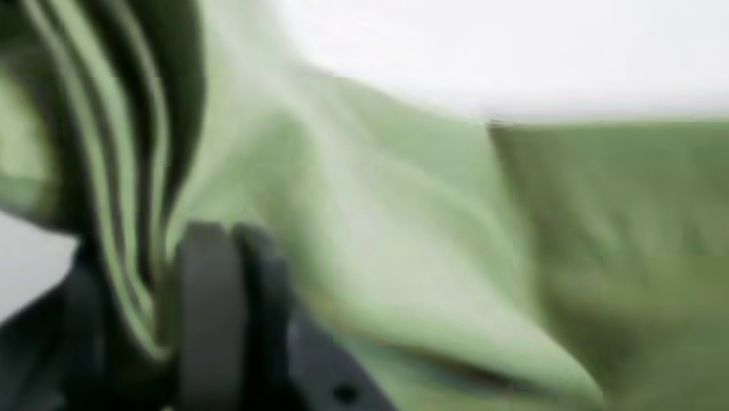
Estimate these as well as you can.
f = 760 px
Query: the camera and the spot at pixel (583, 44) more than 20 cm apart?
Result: Yes.
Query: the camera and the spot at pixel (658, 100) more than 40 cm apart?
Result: No.
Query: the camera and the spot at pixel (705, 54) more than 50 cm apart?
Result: No.
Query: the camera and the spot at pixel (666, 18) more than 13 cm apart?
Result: Yes.
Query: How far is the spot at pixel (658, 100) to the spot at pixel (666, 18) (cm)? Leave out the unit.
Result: 3.0
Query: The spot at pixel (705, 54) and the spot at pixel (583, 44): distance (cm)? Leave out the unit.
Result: 3.8
